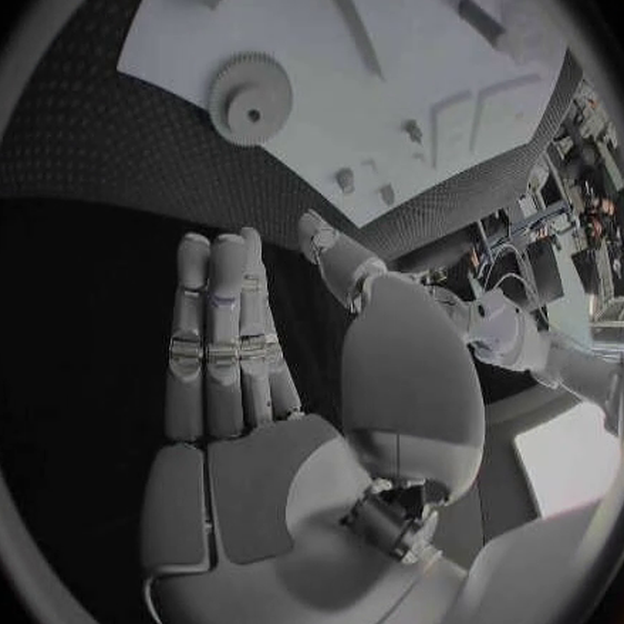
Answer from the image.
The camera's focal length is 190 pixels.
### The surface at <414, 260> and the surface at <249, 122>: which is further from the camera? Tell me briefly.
The surface at <414, 260> is more distant.

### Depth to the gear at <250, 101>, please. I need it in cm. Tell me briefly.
Roughly 9.5 cm.

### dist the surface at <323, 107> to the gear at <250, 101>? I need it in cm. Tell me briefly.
Just about 6.8 cm.

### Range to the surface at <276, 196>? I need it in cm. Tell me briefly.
22.9 cm from the camera.

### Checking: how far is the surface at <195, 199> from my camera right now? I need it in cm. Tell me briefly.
Roughly 18.0 cm.

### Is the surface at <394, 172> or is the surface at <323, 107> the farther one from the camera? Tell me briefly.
It would be the surface at <394, 172>.

